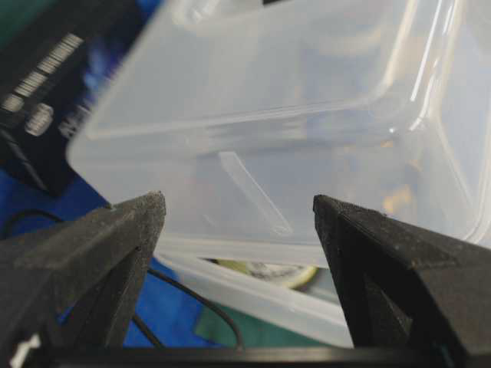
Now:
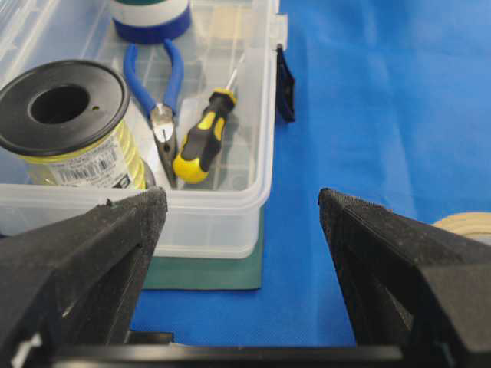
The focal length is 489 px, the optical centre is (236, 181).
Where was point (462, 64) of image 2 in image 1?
out of view
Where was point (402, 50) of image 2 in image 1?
out of view
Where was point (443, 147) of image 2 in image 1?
out of view
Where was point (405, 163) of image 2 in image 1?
out of view
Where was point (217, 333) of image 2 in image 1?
out of view
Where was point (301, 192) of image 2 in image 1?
hidden
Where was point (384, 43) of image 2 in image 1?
out of view
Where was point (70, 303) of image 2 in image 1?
on the gripper
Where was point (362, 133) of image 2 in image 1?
out of view
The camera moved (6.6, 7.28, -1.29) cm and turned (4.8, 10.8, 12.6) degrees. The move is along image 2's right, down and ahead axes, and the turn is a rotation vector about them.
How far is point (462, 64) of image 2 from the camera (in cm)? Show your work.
Same point in image 1: out of view, so can't triangulate
Depth by eye ~ 44.5 cm
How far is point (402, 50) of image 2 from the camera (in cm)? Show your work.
Same point in image 1: out of view, so can't triangulate
Depth by eye ~ 45.9 cm
